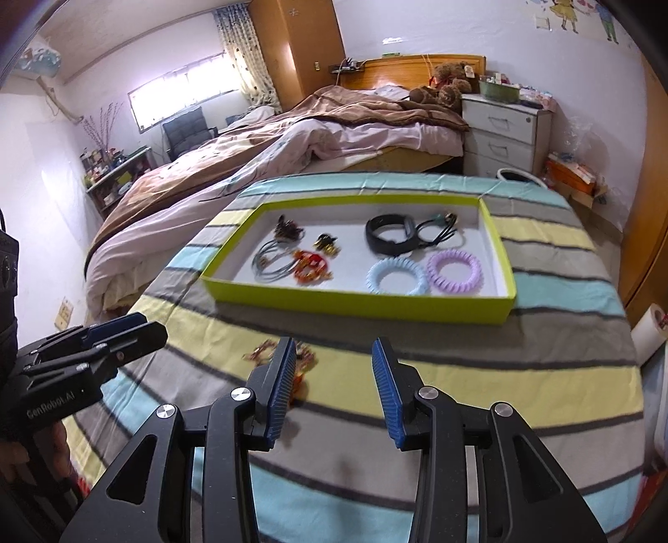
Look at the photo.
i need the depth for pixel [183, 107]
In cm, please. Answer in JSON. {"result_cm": 198.8}
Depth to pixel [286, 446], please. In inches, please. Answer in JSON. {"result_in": 5.6}
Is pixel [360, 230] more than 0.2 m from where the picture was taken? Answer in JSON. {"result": true}
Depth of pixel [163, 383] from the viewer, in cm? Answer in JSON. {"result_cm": 18.9}
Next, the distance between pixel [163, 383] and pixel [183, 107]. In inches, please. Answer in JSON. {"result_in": 120.4}
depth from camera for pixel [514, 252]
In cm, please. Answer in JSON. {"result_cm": 22.1}
